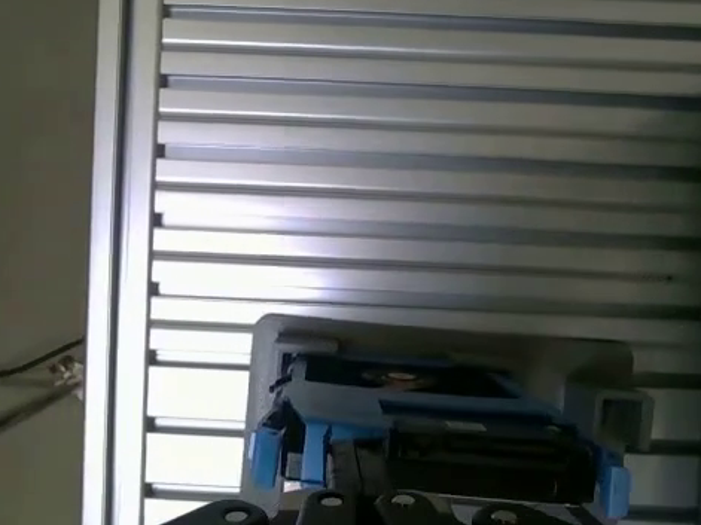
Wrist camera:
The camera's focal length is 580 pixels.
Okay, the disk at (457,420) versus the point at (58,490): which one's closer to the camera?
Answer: The disk at (457,420), by the look of it.
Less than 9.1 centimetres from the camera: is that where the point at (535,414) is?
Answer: Nope.
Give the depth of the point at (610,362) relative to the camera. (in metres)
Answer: Maybe 0.342 metres.
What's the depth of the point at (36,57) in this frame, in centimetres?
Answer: Somewhere near 109.3 centimetres.
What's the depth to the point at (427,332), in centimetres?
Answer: It's 33.8 centimetres away.
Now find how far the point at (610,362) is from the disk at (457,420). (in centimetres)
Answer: They're about 17.4 centimetres apart.
